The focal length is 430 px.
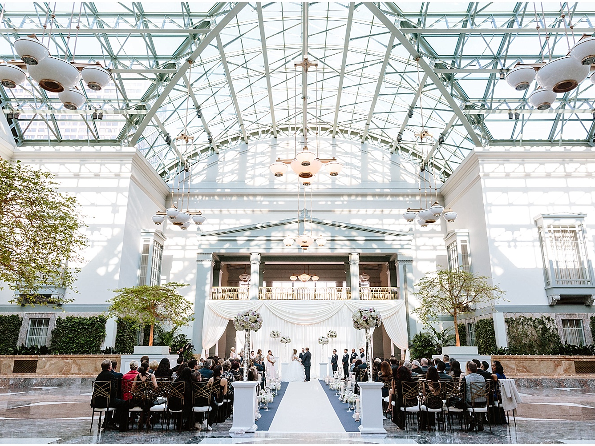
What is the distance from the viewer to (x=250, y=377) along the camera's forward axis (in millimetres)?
8440

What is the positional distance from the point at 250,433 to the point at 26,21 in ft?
49.4

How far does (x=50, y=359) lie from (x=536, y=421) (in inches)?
599

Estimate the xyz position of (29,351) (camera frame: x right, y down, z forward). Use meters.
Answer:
(-9.67, 4.64, 15.74)

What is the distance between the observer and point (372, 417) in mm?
7178

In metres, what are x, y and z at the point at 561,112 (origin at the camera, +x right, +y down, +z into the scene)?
(10.17, -4.26, 16.58)

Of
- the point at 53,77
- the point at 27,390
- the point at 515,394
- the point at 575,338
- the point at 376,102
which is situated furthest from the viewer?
the point at 376,102

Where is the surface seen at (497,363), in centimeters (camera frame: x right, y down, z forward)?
(362, 255, 782)

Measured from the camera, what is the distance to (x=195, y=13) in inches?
600

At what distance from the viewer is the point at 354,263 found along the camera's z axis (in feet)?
68.0

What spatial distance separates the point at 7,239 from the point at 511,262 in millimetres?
17104

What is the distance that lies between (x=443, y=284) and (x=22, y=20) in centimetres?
1774

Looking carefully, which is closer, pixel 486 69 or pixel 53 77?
pixel 53 77

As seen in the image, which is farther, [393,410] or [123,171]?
[123,171]

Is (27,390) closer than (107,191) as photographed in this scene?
Yes

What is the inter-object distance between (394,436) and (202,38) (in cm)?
1472

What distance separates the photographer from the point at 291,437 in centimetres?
672

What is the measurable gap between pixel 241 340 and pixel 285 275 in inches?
296

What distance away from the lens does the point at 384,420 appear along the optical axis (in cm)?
838

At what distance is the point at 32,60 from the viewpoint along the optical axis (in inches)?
215

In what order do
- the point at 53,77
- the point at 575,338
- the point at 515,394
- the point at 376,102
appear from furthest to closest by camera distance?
the point at 376,102, the point at 575,338, the point at 515,394, the point at 53,77

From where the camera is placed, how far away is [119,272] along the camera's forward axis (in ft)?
59.0

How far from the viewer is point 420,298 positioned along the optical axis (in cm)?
2045
